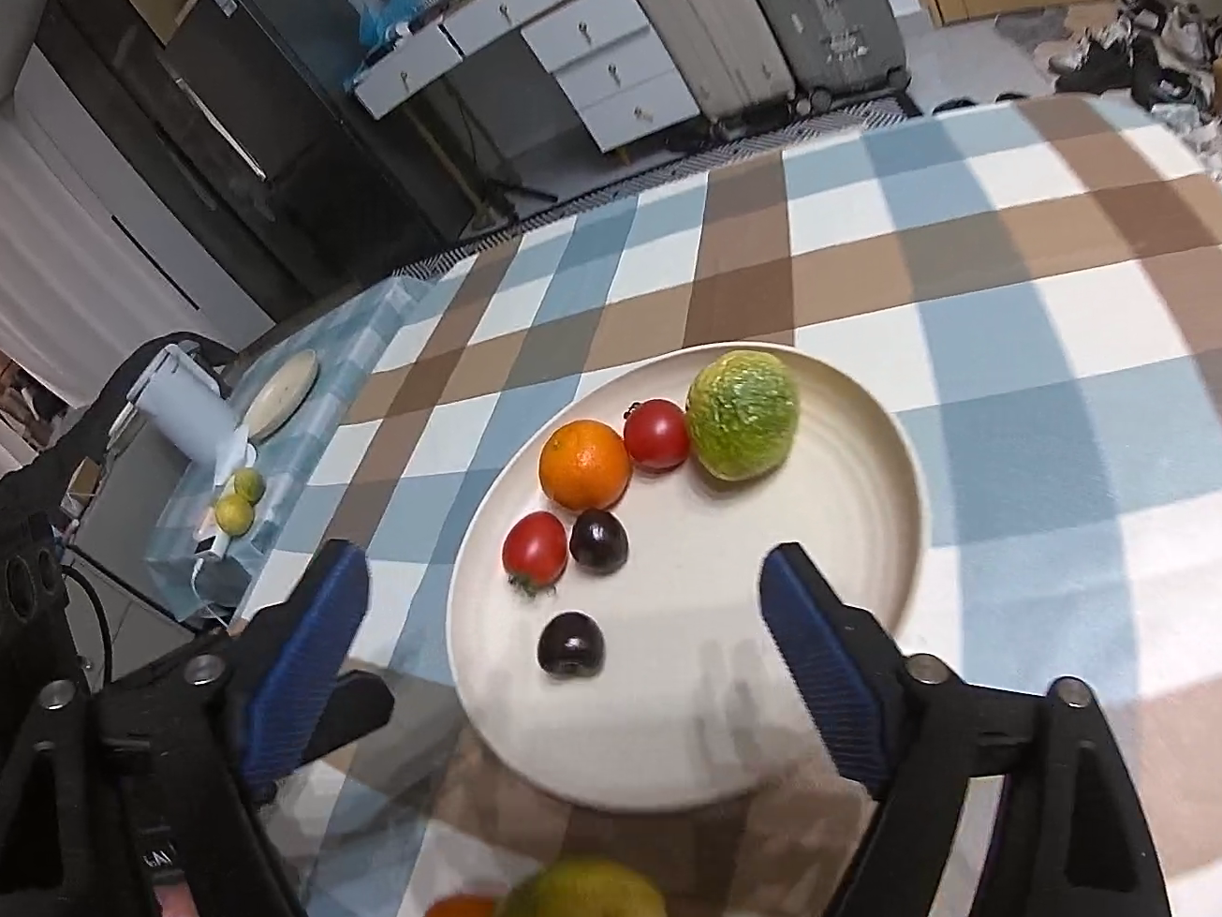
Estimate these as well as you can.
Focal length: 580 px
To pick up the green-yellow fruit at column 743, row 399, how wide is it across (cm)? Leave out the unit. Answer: 4
